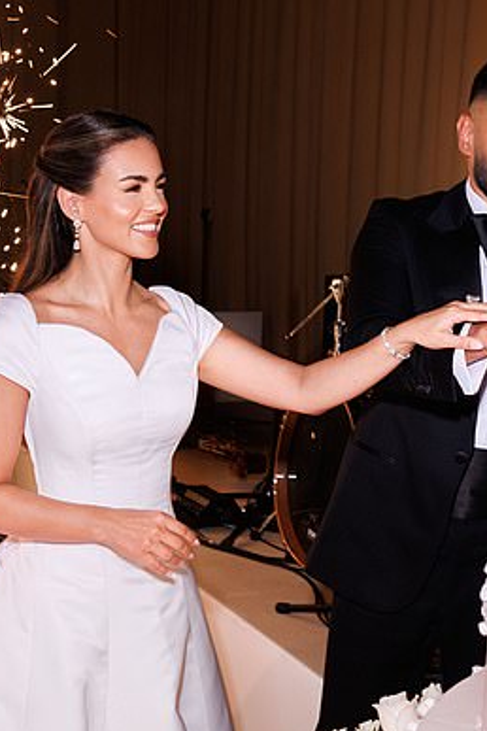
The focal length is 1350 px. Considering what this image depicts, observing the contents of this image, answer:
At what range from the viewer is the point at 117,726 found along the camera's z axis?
2.62 meters

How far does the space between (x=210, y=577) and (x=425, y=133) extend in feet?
10.8

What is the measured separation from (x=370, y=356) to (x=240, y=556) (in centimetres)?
374

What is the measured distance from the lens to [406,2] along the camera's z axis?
8168 millimetres

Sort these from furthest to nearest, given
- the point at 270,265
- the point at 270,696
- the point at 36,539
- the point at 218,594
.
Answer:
1. the point at 270,265
2. the point at 218,594
3. the point at 270,696
4. the point at 36,539

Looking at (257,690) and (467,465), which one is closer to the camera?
(467,465)

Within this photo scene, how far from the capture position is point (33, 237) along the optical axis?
9.29ft

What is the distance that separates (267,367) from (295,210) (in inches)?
257

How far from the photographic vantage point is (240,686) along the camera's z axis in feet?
14.4

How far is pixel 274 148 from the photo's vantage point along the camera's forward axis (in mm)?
9603

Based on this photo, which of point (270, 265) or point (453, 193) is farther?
point (270, 265)

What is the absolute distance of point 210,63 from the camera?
1039 centimetres

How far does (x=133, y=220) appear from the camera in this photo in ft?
8.83

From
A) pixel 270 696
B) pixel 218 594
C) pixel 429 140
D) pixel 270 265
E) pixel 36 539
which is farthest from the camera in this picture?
pixel 270 265

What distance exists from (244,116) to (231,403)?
2.22 m

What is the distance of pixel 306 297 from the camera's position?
9123mm

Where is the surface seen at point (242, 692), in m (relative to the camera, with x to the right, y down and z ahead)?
(0.00, 1.05, 4.38)

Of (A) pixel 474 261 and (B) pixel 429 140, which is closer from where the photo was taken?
(A) pixel 474 261

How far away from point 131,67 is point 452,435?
840 cm

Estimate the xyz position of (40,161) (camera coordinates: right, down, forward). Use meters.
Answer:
(-0.42, -0.42, 2.76)

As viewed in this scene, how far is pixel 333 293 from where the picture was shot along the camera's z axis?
577 centimetres

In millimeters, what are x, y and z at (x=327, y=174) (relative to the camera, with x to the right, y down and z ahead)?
(559, -1270, 8941)

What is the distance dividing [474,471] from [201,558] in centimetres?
351
